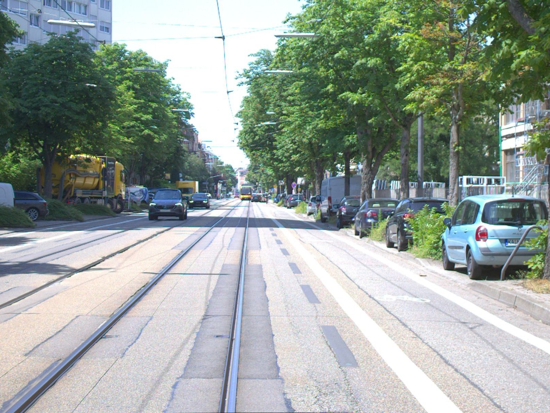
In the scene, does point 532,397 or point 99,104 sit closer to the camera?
point 532,397

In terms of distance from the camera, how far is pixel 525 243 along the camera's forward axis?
21.8 meters

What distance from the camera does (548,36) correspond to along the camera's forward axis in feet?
59.6

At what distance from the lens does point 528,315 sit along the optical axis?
16161 millimetres

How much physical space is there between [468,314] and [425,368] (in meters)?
5.45

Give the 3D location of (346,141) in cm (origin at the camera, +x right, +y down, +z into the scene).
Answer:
(348, -316, 5751)

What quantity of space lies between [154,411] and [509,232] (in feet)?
47.7

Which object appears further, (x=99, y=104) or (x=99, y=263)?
(x=99, y=104)

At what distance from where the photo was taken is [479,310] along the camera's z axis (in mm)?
16385

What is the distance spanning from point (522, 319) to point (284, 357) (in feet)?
18.5

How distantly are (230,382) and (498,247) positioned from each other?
1303 cm

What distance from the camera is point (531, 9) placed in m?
18.7

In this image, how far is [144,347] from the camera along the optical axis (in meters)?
11.6

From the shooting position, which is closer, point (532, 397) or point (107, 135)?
point (532, 397)

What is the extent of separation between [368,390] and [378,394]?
0.22 metres

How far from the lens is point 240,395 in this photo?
9.01 m

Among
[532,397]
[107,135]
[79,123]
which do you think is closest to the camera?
[532,397]

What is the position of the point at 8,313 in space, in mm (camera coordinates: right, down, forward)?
(-3310, 1316, 14607)

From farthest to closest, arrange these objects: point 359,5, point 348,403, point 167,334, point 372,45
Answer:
1. point 359,5
2. point 372,45
3. point 167,334
4. point 348,403

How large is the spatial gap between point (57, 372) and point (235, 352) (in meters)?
1.96

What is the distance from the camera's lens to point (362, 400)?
879 cm

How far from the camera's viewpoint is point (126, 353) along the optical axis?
11.2m

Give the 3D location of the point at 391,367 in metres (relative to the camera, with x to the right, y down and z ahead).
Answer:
(1.03, 1.41, 10.41)
